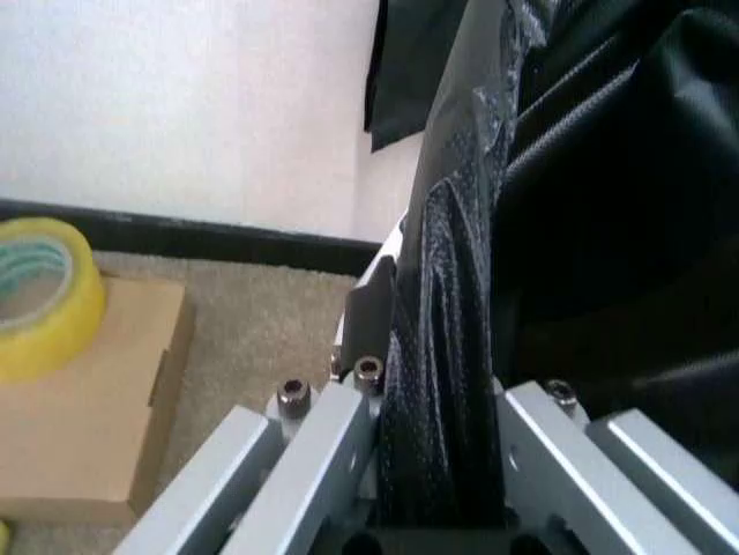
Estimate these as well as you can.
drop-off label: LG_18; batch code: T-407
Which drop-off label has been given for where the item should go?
The drop-off label is LG_18.
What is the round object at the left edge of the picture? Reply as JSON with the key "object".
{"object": "roll of tape"}
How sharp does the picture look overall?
The picture is somewhat soft and grainy, with fine details slightly blurred.
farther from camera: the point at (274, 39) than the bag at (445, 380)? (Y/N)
Y
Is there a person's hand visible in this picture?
No, none is visible.
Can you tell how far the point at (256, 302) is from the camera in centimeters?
Roughly 51.4 cm
